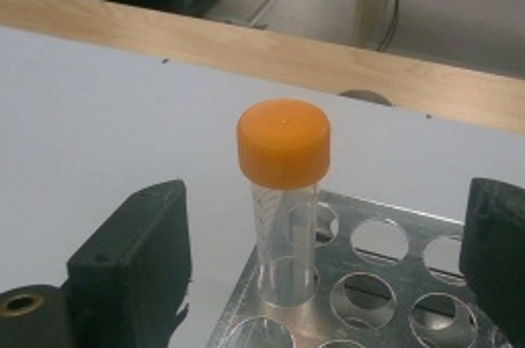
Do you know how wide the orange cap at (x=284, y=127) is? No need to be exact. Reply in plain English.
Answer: The orange cap at (x=284, y=127): about 0.02 m.
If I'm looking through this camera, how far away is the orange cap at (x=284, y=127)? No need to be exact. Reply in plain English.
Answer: 0.10 m or so.
